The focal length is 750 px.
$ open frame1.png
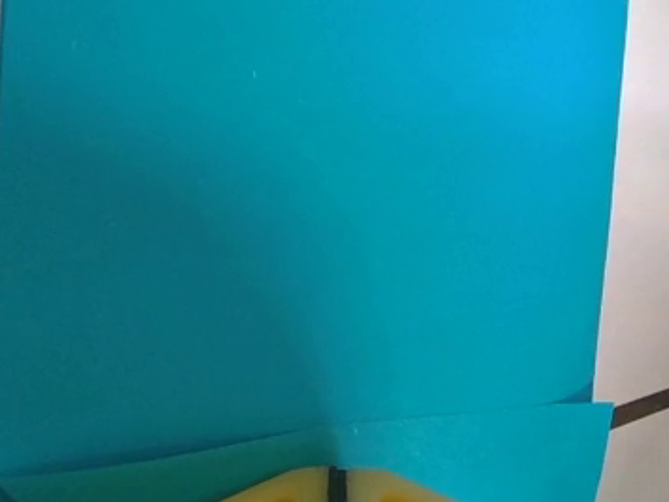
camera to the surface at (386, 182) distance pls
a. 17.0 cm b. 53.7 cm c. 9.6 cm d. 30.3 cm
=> c. 9.6 cm
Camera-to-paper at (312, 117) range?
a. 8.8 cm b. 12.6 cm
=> a. 8.8 cm
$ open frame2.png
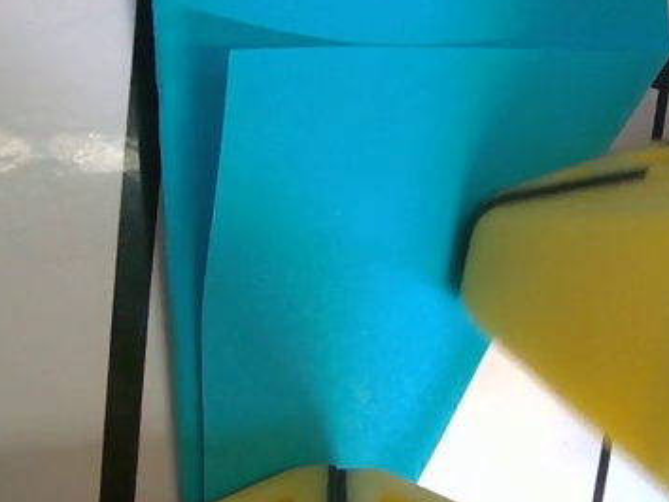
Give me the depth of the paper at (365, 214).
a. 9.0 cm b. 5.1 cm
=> a. 9.0 cm
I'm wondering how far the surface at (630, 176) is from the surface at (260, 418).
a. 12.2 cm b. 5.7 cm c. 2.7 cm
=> b. 5.7 cm
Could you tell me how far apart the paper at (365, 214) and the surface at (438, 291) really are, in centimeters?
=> 1.8 cm
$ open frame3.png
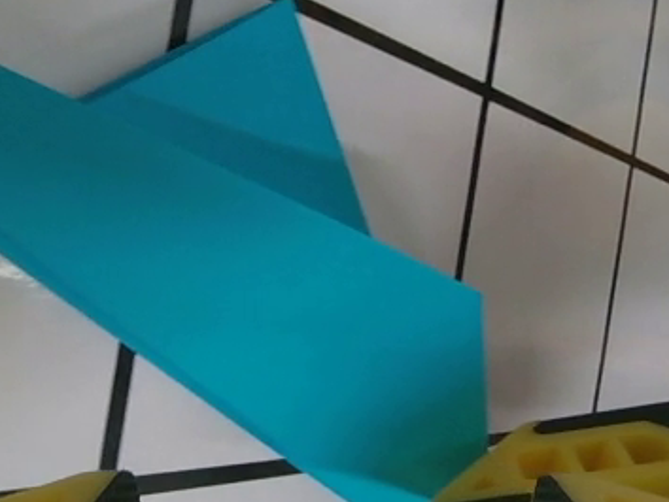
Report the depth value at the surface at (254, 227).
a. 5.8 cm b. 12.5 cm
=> b. 12.5 cm
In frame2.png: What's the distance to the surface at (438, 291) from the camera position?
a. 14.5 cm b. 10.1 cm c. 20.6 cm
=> b. 10.1 cm
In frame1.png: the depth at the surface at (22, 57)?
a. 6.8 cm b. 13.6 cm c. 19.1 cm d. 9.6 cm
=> a. 6.8 cm
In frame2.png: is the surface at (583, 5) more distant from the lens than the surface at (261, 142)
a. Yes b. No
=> a. Yes
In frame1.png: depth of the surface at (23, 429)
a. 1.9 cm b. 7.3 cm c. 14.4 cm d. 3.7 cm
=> b. 7.3 cm
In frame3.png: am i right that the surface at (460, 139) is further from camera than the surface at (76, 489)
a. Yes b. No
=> a. Yes
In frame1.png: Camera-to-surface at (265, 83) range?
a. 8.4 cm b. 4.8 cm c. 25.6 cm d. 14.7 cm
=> a. 8.4 cm
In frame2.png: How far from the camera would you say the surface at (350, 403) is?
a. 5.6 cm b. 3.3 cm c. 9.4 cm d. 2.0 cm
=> c. 9.4 cm
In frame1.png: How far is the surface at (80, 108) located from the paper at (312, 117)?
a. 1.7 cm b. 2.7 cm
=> b. 2.7 cm
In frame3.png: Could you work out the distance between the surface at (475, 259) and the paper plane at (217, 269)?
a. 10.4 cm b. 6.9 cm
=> a. 10.4 cm
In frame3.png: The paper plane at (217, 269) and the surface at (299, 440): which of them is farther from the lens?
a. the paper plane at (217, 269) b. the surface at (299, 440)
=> b. the surface at (299, 440)
